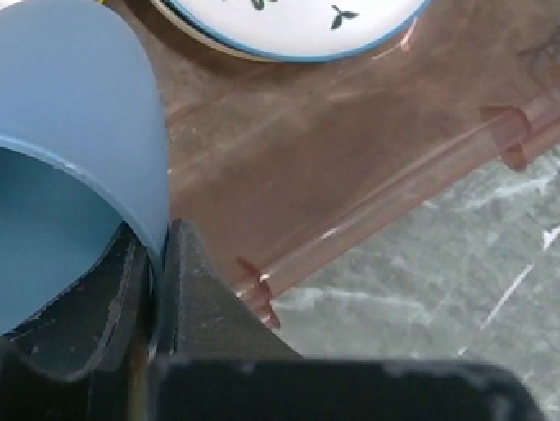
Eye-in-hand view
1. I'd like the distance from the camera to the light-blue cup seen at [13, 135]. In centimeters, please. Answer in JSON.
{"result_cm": 10.5}
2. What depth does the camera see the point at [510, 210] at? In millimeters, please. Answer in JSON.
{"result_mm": 481}
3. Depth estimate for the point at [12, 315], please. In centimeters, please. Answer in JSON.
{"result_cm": 15.9}
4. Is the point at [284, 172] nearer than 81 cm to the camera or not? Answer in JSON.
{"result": true}
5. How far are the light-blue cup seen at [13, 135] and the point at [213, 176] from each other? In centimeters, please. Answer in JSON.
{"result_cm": 29.8}
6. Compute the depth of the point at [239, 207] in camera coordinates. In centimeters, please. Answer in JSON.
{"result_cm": 41.1}
